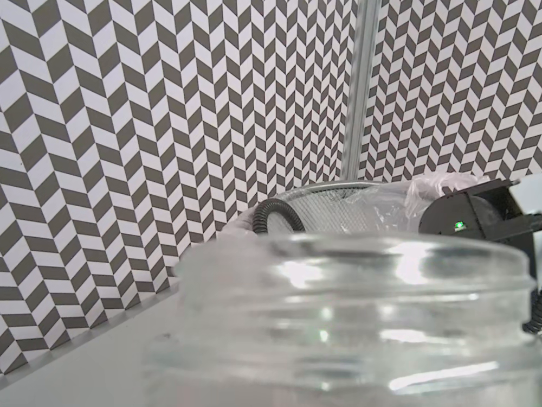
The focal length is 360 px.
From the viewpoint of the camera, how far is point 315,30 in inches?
24.72

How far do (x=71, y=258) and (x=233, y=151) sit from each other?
25.4 centimetres

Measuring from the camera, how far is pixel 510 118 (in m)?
0.596

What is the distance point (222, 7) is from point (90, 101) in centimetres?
19.8

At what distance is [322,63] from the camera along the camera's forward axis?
26.18 inches

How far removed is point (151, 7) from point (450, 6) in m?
0.485

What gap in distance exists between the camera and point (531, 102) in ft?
1.865

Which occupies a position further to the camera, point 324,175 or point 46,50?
point 324,175

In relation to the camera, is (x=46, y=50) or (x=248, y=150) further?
(x=248, y=150)

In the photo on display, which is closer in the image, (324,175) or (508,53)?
(508,53)

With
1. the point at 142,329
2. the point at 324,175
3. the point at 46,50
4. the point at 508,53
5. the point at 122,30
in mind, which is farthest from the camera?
the point at 324,175

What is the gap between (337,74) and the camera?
70.0 centimetres

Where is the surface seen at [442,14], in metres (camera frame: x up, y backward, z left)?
(0.309, -0.634, -0.305)

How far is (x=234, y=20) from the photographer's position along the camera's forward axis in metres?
0.522

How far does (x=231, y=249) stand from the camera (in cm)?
8.4

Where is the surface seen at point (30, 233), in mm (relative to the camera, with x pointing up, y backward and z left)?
(-34, -438, 252)

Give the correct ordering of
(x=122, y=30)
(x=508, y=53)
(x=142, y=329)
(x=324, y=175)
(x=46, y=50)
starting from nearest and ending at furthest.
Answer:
1. (x=46, y=50)
2. (x=122, y=30)
3. (x=142, y=329)
4. (x=508, y=53)
5. (x=324, y=175)

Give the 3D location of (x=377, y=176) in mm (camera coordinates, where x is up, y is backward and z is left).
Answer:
(57, -818, -251)

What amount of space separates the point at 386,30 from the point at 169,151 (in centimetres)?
47.7

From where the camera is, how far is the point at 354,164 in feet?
2.743

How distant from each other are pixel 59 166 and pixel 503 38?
0.660m

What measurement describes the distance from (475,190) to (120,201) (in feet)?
1.369

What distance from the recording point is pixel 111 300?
524 mm
